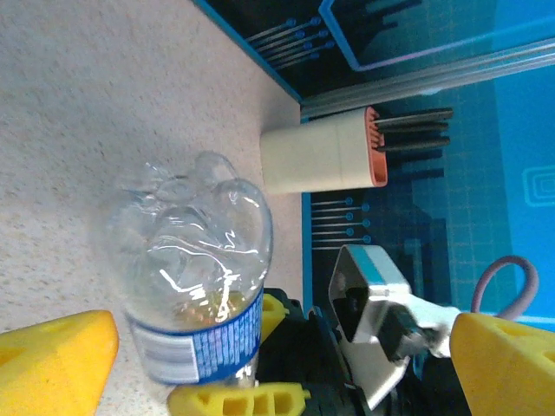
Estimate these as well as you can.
### Is the blue label near [211, 348] out past 60 millimetres from the camera? Return JSON.
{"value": true}

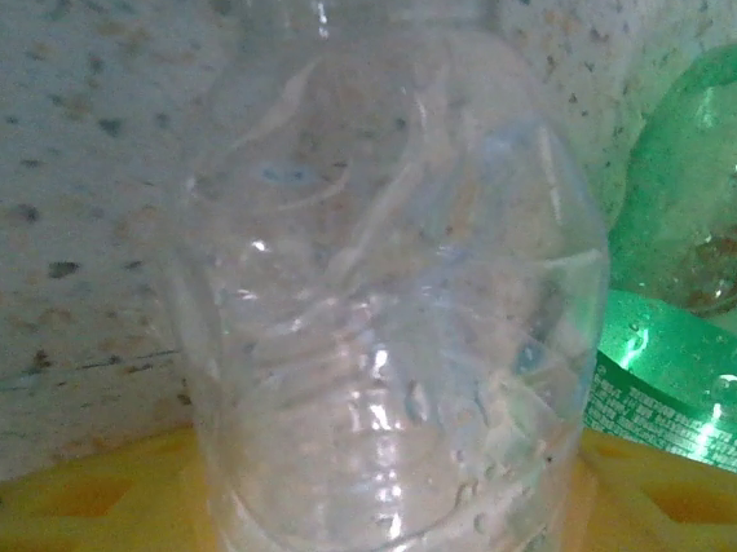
### Is the surface at [576, 472] out past 40 millimetres from the camera? Return JSON.
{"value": true}

